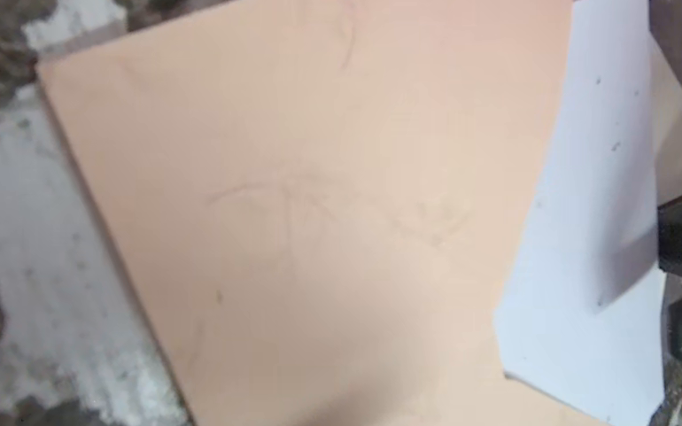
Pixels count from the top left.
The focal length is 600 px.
<question>Going by depth from the camera, is the spot at pixel (292,342) the nearer one relative to the spot at pixel (631,305)?
[A] No
[B] Yes</question>
<answer>B</answer>
<question>Could you estimate how far the spot at pixel (458,241) is from the camera?
[A] 24.2 cm
[B] 3.6 cm
[C] 12.8 cm
[D] 6.8 cm</question>
<answer>C</answer>
<question>Depth estimate for the spot at pixel (678,243), please.
[A] 6.2 cm
[B] 10.4 cm
[C] 17.3 cm</question>
<answer>C</answer>
